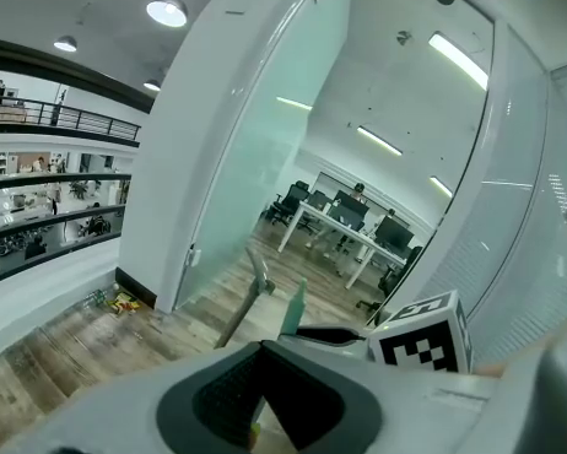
estimated depth of point (269, 215) - 15 feet
point (320, 139) vs the broom at (295, 308) closest - the broom at (295, 308)
camera-nearest of point (325, 171) and point (275, 85) - point (275, 85)
